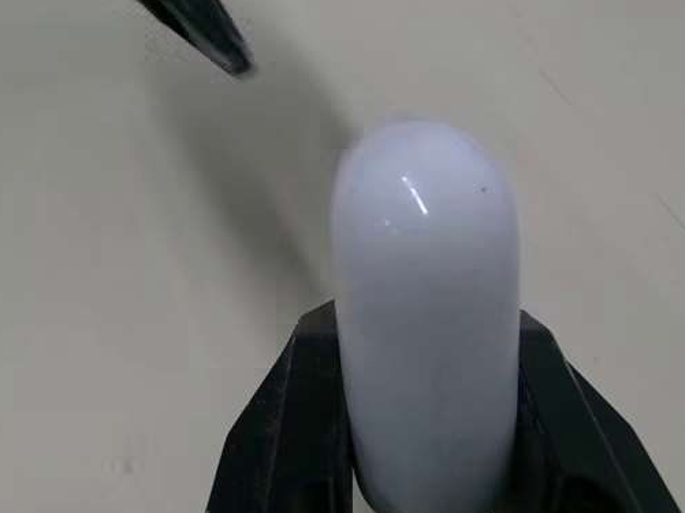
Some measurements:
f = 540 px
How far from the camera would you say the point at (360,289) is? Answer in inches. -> 2.4 inches
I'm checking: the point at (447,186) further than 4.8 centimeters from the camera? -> Yes
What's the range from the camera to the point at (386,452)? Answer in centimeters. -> 6.3 centimeters
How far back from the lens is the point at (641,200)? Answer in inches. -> 9.2 inches
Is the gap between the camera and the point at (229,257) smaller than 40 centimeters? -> Yes
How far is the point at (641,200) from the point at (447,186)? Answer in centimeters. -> 21.3 centimeters
